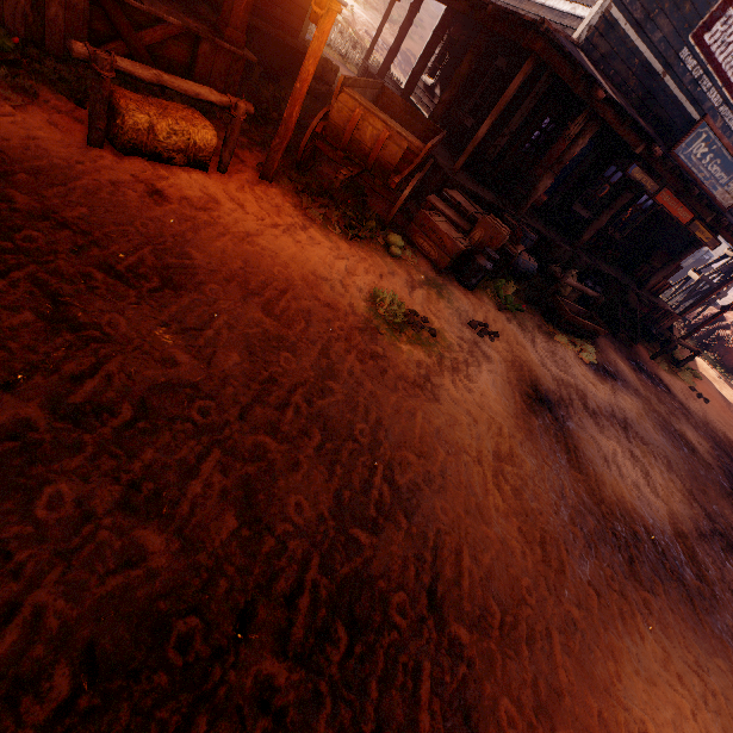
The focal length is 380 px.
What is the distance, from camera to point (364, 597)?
8.45 feet

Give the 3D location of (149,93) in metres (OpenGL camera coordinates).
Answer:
(-3.23, 4.07, -5.63)

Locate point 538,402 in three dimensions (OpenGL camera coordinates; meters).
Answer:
(2.62, -0.55, -5.86)

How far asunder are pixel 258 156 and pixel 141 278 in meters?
3.97

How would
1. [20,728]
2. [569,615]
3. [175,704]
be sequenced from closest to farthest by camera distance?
[20,728]
[175,704]
[569,615]

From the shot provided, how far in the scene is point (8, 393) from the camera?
2240mm

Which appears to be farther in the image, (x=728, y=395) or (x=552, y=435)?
(x=728, y=395)

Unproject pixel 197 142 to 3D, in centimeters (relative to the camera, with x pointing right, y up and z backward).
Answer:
(-209, 276, -467)

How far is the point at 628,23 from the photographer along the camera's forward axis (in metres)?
8.55

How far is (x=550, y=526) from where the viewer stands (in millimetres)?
4106

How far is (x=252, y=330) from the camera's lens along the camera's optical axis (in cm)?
361

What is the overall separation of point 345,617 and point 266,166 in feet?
18.8

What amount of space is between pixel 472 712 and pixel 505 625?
0.71m

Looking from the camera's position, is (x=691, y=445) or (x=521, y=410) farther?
(x=691, y=445)

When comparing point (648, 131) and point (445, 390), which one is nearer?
point (445, 390)

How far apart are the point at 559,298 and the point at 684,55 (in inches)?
275

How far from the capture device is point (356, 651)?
7.65 ft

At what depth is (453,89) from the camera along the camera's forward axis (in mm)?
9288

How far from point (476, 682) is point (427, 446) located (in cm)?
184

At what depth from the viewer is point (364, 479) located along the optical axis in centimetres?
320

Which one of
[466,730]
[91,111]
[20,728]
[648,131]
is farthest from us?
[648,131]

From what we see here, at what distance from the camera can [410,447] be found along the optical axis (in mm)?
3736

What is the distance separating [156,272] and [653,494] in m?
7.35
